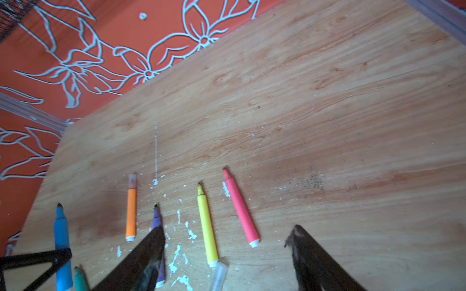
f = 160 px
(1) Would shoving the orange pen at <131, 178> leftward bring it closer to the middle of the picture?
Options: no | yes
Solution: no
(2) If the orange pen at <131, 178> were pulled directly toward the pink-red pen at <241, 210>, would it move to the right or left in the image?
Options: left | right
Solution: right
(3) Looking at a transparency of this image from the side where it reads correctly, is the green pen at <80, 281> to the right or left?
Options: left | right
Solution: left
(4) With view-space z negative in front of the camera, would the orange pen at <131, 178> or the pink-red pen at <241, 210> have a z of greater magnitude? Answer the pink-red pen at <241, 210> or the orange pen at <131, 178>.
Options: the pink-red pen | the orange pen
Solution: the orange pen
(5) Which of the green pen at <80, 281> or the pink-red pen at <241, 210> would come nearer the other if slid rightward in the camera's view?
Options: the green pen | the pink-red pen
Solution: the green pen
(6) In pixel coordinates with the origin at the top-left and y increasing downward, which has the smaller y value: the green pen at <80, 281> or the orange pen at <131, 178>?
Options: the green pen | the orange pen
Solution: the orange pen
